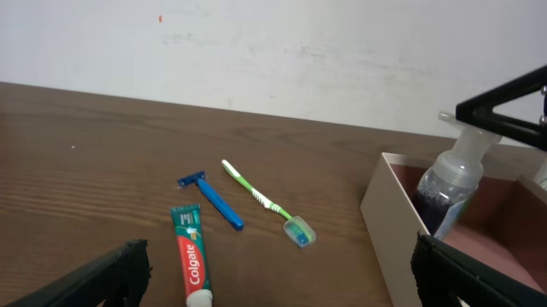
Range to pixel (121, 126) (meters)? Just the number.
0.488
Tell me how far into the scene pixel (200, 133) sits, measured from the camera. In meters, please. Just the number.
0.508
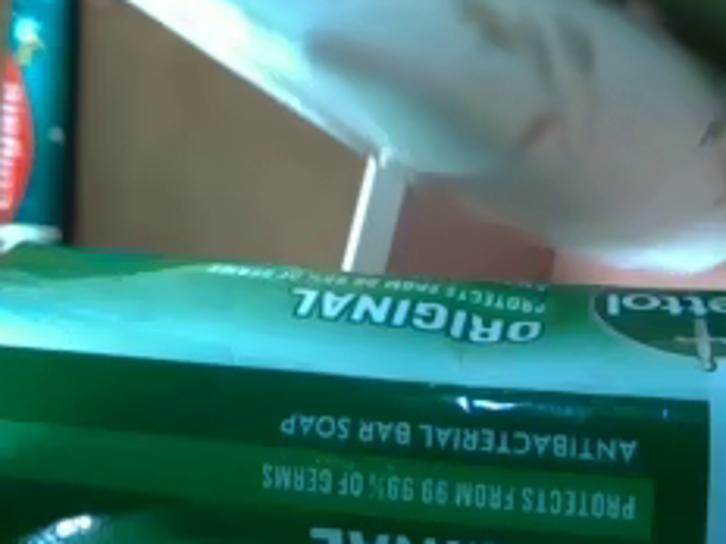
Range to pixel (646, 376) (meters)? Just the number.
0.071
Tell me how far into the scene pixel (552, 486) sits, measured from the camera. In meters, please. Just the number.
0.071
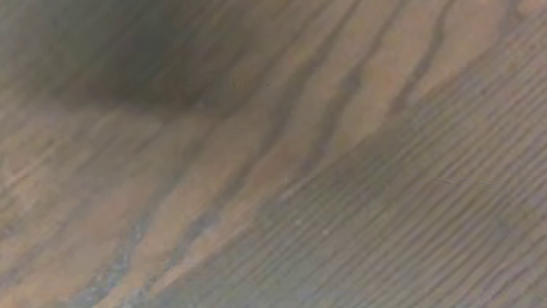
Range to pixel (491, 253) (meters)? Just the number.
0.269
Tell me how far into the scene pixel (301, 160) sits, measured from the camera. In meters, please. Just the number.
0.272
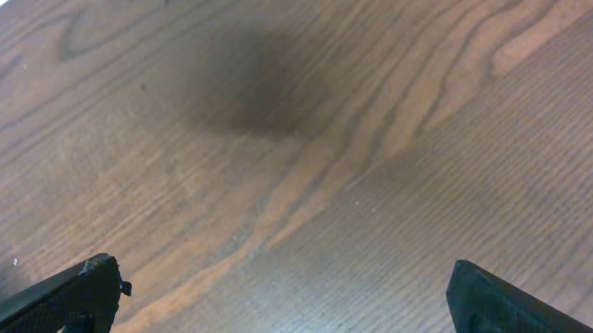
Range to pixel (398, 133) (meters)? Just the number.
0.270
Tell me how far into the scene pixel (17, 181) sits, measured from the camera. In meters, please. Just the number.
0.290
